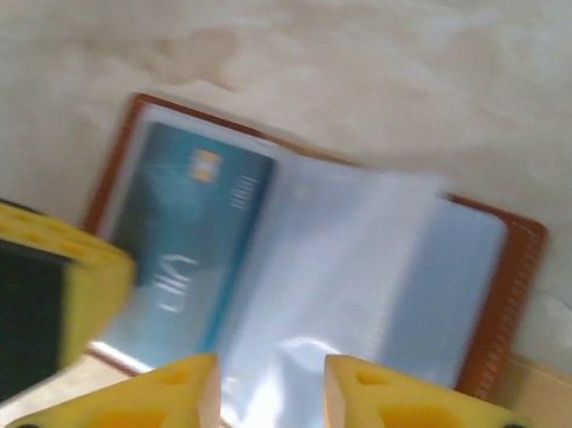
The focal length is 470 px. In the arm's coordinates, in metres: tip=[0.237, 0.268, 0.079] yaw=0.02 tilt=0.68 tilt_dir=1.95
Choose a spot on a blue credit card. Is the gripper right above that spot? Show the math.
Blue credit card: pixel (192, 202)
Going straight down, the gripper lands at: (322, 343)
Offset right in the image ≈ -0.046 m
Offset up in the image ≈ 0.048 m
Image right, in the arm's axes = (cos(yaw), sin(yaw)) = (cos(0.02), sin(0.02)) = (1.000, 0.020)
Image up, in the arm's axes = (-sin(yaw), cos(yaw)) = (-0.020, 1.000)
Move = offset right × image right + offset up × image up = -0.046 × (1.000, 0.020) + 0.048 × (-0.020, 1.000) = (-0.047, 0.047) m
New position = tip + move = (0.237, 0.268) + (-0.047, 0.047) = (0.190, 0.315) m
Distance to move = √((-0.047)² + 0.047²) = 0.066 m
Lined up (within 0.02 m)? 0.066 ≥ 0.02, so no
